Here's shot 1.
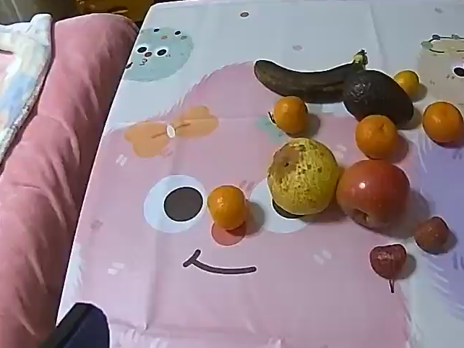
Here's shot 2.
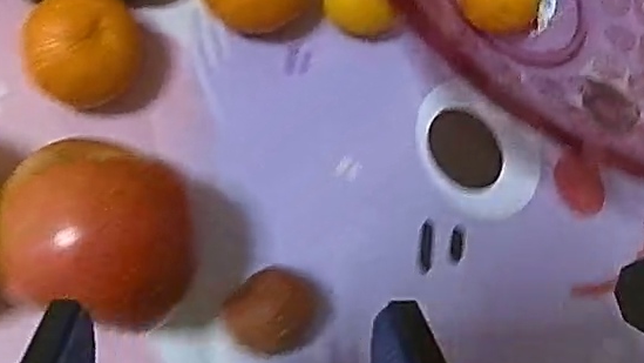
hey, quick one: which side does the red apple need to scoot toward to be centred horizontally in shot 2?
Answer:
right
